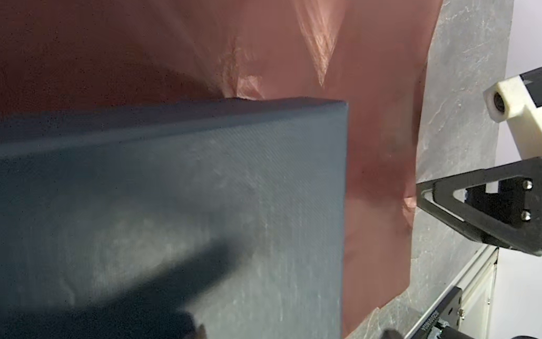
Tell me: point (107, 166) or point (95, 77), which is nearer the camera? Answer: Point (107, 166).
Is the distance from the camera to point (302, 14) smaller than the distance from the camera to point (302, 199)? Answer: No.
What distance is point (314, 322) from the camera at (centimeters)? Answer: 13.4 centimetres.
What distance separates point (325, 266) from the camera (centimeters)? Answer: 13.3 centimetres.
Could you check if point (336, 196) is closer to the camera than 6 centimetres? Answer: No.
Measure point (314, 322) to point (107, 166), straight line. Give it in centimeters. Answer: 9.4 centimetres.
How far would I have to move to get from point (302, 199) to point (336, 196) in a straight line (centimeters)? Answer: 1.8 centimetres.
